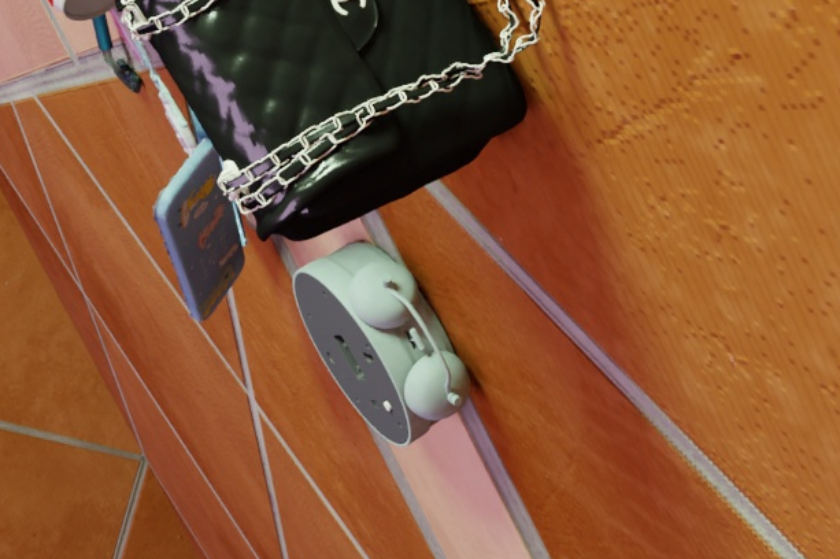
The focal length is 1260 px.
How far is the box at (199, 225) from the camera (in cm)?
88.0
